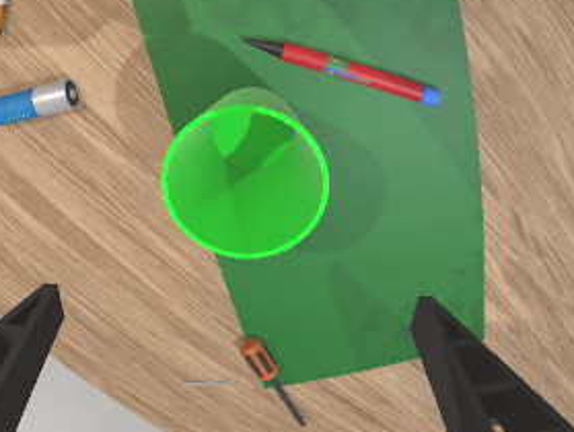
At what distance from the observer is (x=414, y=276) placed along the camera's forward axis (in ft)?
1.277

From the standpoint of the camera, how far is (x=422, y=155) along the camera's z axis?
339mm

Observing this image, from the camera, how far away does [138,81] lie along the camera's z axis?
0.309m

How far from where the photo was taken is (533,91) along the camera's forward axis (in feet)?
1.045

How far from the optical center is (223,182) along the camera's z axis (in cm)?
31.1

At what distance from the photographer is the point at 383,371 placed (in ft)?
1.449

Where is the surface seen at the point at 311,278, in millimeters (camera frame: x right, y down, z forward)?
(20, 50, 387)

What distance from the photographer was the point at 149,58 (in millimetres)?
302

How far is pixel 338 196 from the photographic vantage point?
1.157ft
